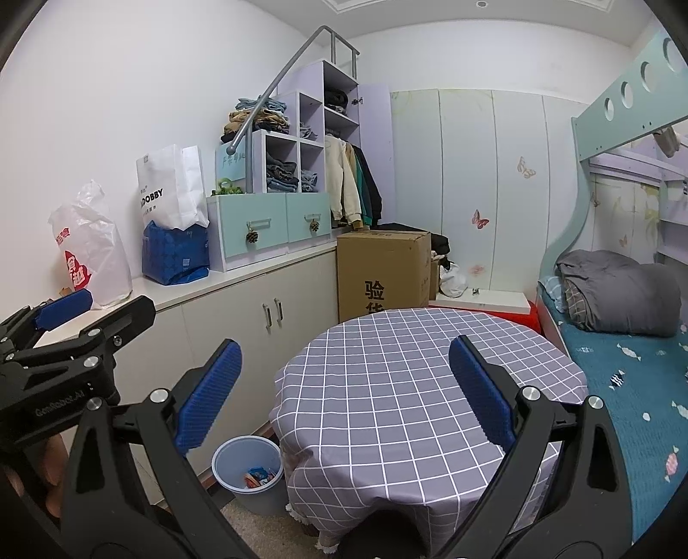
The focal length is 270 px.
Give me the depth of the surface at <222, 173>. 1.180 m.
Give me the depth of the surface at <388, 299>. 1.324 m.
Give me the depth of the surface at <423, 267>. 1.307 m.
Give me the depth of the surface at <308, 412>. 0.354 m.
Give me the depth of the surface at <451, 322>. 0.610 m.
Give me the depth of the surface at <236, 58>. 1.116 m.
